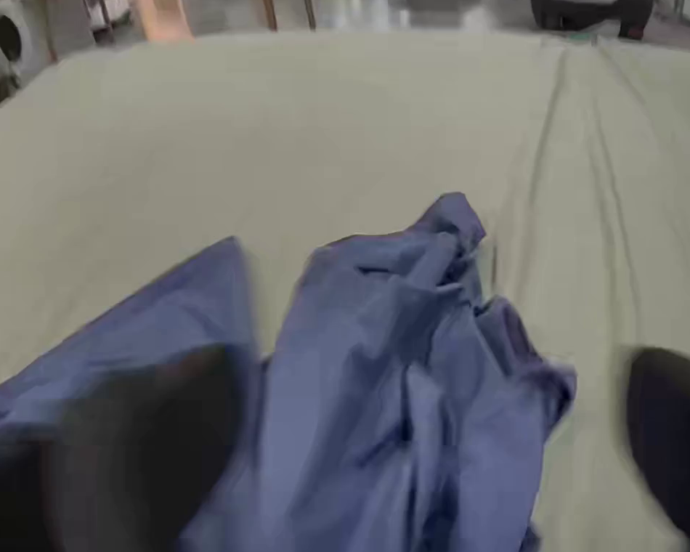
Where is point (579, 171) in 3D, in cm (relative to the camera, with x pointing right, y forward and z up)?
(26.4, 40.0, 10.9)

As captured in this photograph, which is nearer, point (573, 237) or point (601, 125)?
point (573, 237)

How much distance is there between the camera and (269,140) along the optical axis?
0.532 metres

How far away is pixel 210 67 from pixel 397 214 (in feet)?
2.024

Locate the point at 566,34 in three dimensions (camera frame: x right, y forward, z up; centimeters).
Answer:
(117.2, 170.3, 126.9)

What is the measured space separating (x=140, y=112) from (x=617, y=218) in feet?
2.499

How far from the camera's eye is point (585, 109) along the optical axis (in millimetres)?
484

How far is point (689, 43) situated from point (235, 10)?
11.739 ft

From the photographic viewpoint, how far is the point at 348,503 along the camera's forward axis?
177 mm

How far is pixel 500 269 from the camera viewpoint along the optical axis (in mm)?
339

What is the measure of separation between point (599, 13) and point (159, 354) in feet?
7.587

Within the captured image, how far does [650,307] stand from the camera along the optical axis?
28.0cm

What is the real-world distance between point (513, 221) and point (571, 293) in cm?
9.9

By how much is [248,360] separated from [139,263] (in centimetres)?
19.0

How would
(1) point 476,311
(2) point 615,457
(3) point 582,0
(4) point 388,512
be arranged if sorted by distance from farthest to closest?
(3) point 582,0 → (1) point 476,311 → (2) point 615,457 → (4) point 388,512

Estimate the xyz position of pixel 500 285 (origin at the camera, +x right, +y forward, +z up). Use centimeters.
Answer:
(12.8, 32.9, -1.1)

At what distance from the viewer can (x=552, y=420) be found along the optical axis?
239mm

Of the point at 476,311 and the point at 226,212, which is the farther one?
the point at 226,212

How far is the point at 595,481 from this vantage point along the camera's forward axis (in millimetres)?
217

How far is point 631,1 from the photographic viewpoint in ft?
4.594

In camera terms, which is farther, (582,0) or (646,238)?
(582,0)

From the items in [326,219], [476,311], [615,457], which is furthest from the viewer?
[326,219]

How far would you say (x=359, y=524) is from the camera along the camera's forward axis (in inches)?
6.61
